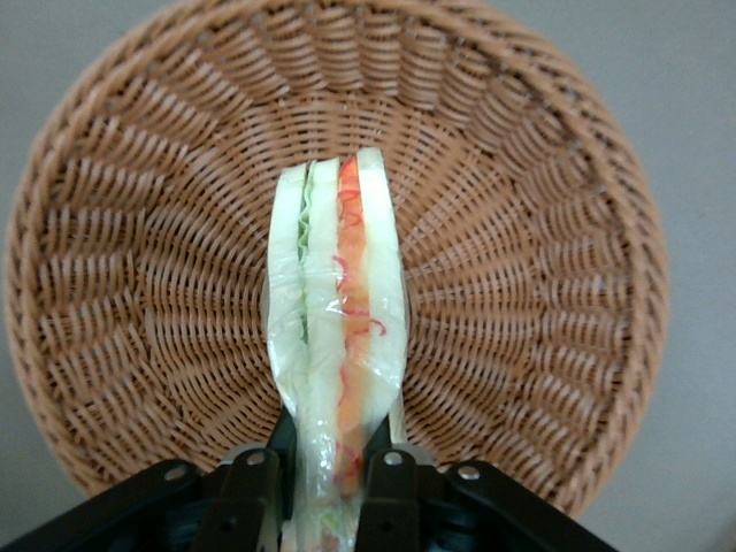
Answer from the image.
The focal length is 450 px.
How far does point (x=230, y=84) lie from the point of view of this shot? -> 0.205 meters
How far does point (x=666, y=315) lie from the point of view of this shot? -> 0.190 meters
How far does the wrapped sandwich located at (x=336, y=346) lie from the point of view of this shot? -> 0.145 meters
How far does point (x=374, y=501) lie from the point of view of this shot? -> 0.094 meters
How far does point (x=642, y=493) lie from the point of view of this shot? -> 0.272 meters
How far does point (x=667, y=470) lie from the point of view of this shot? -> 0.269 meters
